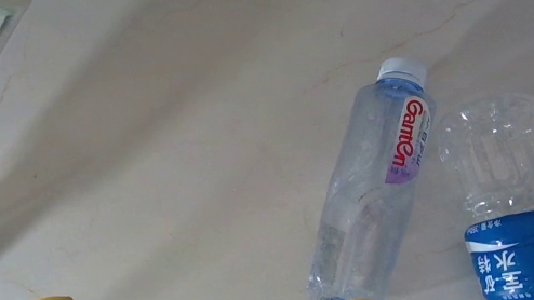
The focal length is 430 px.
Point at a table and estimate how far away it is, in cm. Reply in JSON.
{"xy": [163, 146], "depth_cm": 40.2}
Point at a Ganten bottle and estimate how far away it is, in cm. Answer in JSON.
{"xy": [369, 206], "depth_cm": 27.3}
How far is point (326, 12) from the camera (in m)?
0.383
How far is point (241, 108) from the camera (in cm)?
38.4
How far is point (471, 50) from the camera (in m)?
0.326
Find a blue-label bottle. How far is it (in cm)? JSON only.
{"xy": [504, 200], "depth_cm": 24.0}
